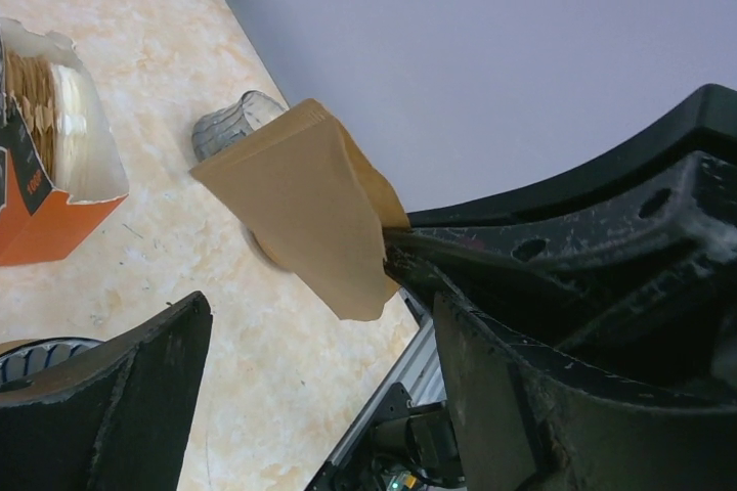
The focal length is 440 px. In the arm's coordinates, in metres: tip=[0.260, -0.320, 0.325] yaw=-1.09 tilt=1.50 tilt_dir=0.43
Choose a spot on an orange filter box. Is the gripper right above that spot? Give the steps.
Orange filter box: pixel (44, 207)
Going straight down, the gripper lands at: (59, 442)
Gap right in the picture ≈ -0.080 m
Gap up in the picture ≈ 0.119 m
Picture right, in the arm's axes = (cos(yaw), sin(yaw)) = (cos(-1.09), sin(-1.09)) = (0.462, -0.887)
Picture up, in the arm's axes = (-sin(yaw), cos(yaw)) = (0.887, 0.462)
Move = gap right * picture right + gap up * picture up = -0.080 * (0.462, -0.887) + 0.119 * (0.887, 0.462) = (0.069, 0.126) m
Goal = tip + move = (0.260, -0.320) + (0.069, 0.126) = (0.329, -0.194) m
Distance to move = sqrt(0.069^2 + 0.126^2) = 0.144 m
Lined up (within 0.02 m)? 0.144 >= 0.02, so no
